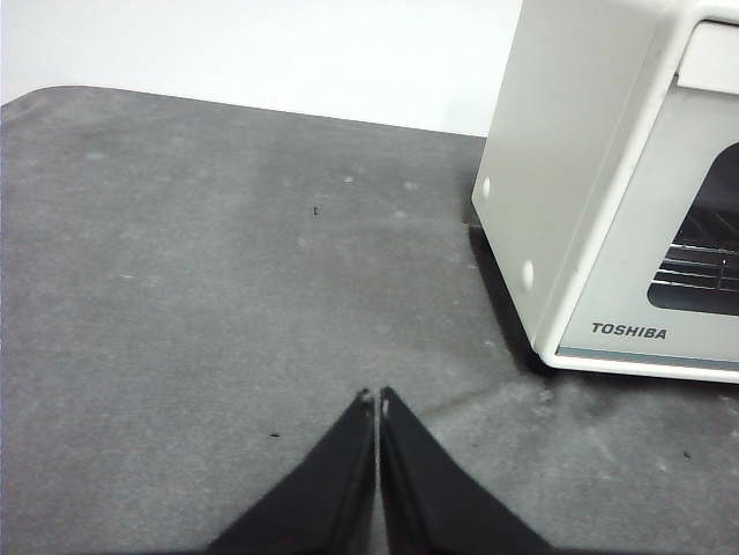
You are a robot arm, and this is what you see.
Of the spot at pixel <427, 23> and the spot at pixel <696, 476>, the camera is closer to the spot at pixel <696, 476>.
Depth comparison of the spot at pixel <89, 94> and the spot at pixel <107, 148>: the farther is the spot at pixel <89, 94>.
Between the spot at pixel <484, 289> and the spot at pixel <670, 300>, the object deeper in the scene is the spot at pixel <484, 289>.
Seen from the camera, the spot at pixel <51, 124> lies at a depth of 54.1cm.
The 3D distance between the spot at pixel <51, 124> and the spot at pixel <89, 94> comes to 11.9cm.
